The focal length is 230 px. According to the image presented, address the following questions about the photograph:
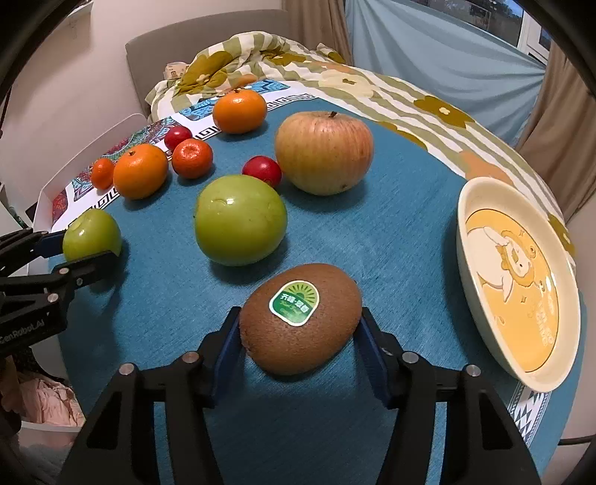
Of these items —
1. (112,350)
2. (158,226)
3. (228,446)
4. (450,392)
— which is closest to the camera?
(450,392)

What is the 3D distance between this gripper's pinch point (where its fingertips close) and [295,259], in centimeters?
3.9

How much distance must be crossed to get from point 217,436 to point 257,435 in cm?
2.3

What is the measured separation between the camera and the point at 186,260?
0.483 ft

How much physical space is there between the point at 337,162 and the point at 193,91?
0.999m

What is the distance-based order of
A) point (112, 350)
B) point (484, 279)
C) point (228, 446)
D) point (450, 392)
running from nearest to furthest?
point (450, 392)
point (228, 446)
point (112, 350)
point (484, 279)

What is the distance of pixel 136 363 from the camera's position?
10.8cm

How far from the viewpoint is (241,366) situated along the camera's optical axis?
0.372 ft

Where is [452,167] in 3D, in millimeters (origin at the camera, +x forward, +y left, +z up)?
(505, -437, 249)

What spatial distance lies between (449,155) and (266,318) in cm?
72.0

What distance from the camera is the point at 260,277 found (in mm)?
142

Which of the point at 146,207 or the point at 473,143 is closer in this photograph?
the point at 146,207

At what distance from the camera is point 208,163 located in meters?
0.181

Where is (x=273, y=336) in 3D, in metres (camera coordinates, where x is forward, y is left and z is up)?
(0.092, 0.010, -0.034)

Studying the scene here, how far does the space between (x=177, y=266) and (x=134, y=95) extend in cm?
131.9

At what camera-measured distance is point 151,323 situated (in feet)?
0.403

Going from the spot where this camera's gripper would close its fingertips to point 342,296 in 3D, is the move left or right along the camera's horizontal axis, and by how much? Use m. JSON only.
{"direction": "right", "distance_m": 0.019}

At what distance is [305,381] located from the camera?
0.110 m

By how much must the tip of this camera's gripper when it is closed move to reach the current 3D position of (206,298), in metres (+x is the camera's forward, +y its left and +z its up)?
(0.005, 0.059, 0.009)

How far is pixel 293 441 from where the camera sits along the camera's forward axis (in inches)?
3.62

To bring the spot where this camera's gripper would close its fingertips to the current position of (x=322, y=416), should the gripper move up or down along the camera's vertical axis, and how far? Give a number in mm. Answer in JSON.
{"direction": "down", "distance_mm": 50}

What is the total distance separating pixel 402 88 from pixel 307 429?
4.076ft

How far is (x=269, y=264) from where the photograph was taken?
146mm

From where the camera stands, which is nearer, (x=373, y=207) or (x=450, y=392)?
(x=450, y=392)

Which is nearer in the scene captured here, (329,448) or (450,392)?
(450,392)

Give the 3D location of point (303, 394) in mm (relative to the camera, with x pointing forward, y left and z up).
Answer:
(107, -3, -74)

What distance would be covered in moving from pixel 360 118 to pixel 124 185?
292 mm
